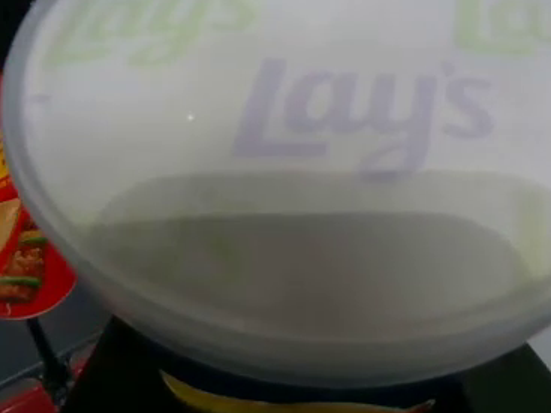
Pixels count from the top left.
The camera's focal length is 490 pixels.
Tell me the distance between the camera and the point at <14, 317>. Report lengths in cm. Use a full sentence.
The point at <14, 317> is at a depth of 28.8 centimeters.
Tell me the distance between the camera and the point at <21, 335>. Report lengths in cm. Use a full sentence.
The point at <21, 335> is at a depth of 28.7 centimeters.
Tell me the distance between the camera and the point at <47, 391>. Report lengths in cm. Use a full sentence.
The point at <47, 391> is at a depth of 26.8 centimeters.
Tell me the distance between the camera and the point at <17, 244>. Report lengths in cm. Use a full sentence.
The point at <17, 244> is at a depth of 25.6 centimeters.
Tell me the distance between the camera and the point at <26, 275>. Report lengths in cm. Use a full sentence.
The point at <26, 275> is at a depth of 27.0 centimeters.
